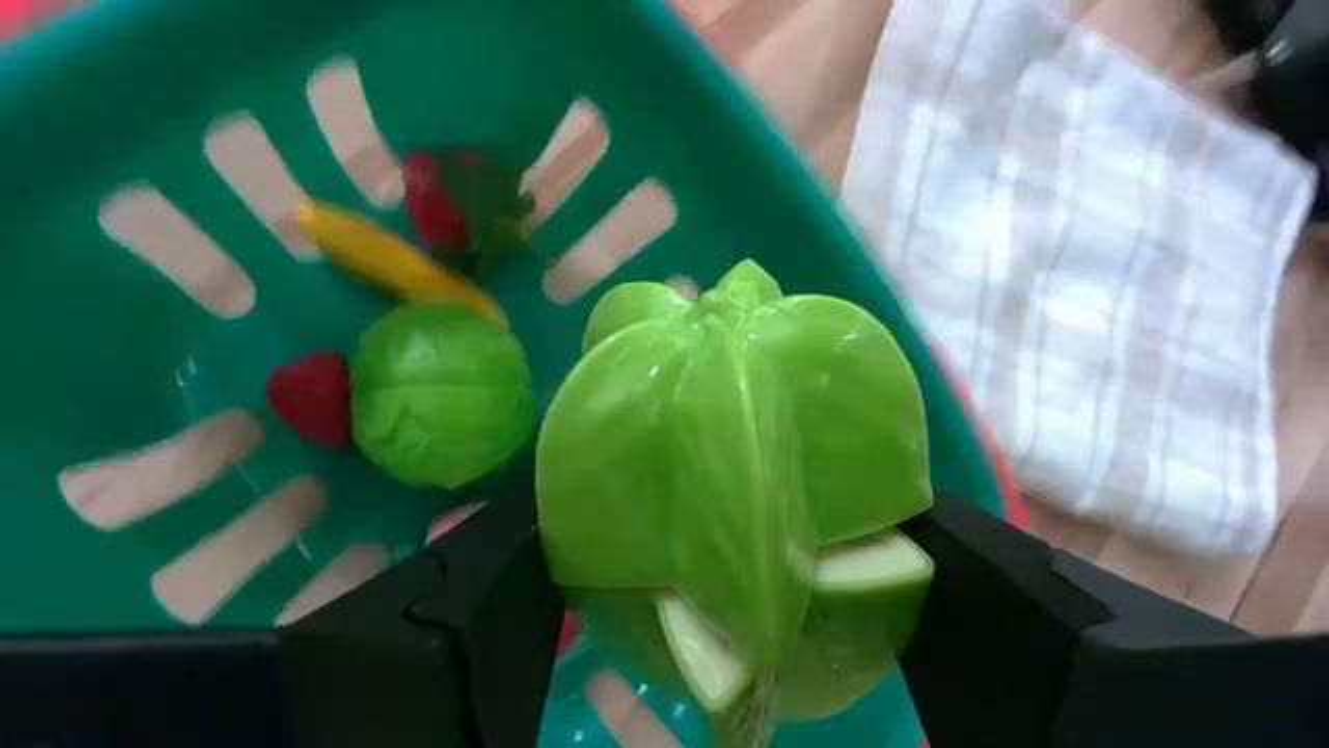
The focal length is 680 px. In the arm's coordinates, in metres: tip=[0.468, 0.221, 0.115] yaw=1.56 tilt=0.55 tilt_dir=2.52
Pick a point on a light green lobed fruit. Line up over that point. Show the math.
Light green lobed fruit: pixel (725, 478)
Spot straight below the gripper: (731, 498)
Gap right in the picture ≈ -0.015 m
Gap up in the picture ≈ 0.005 m
Picture right, in the arm's axes = (cos(yaw), sin(yaw)) = (cos(1.56), sin(1.56)) = (0.011, 1.000)
Picture up, in the arm's axes = (-sin(yaw), cos(yaw)) = (-1.000, 0.011)
Move = gap right × picture right + gap up × picture up = -0.015 × (0.011, 1.000) + 0.005 × (-1.000, 0.011) = (-0.005, -0.015) m
Goal = tip + move = (0.468, 0.221) + (-0.005, -0.015) = (0.463, 0.206) m
Distance to move = √((-0.005)² + (-0.015)²) = 0.016 m
Already lined up (within 0.02 m)? 0.016 < 0.02, so yes
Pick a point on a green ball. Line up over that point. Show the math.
Green ball: pixel (443, 395)
Spot straight below the gripper: (731, 498)
Gap right in the picture ≈ -0.043 m
Gap up in the picture ≈ 0.022 m
Picture right, in the arm's axes = (cos(yaw), sin(yaw)) = (cos(1.56), sin(1.56)) = (0.011, 1.000)
Picture up, in the arm's axes = (-sin(yaw), cos(yaw)) = (-1.000, 0.011)
Move = gap right × picture right + gap up × picture up = -0.043 × (0.011, 1.000) + 0.022 × (-1.000, 0.011) = (-0.022, -0.043) m
Goal = tip + move = (0.468, 0.221) + (-0.022, -0.043) = (0.446, 0.178) m
Distance to move = √((-0.022)² + (-0.043)²) = 0.048 m
Already lined up (within 0.02 m)? 0.048 ≥ 0.02, so no
